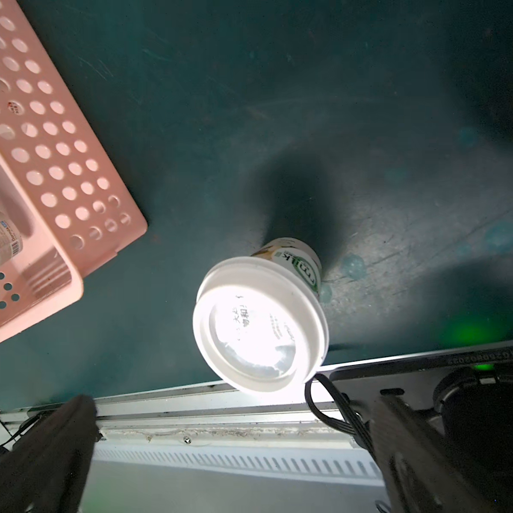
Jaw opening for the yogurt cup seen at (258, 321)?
Roughly 2.6 inches.
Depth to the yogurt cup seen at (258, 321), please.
It's 5.4 inches away.
